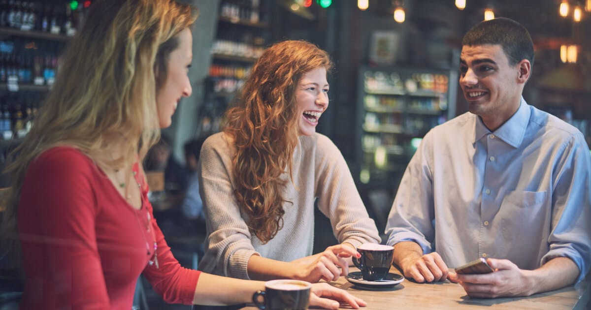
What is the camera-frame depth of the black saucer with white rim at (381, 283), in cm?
155.1
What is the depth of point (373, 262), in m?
1.53
